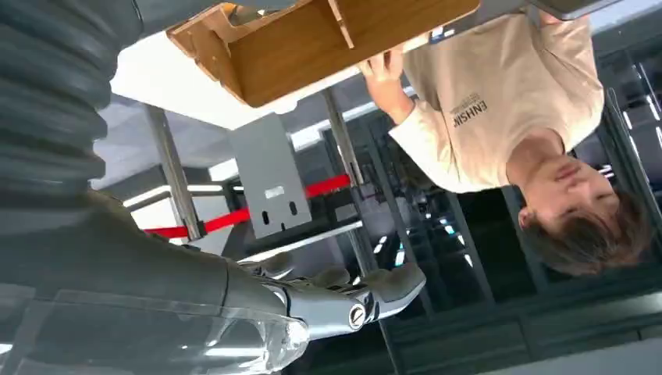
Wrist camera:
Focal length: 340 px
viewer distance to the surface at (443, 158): 857 mm
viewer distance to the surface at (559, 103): 781 mm
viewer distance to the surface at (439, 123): 843 mm
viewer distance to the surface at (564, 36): 767 mm
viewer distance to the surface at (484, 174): 843 mm
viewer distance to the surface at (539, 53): 794 mm
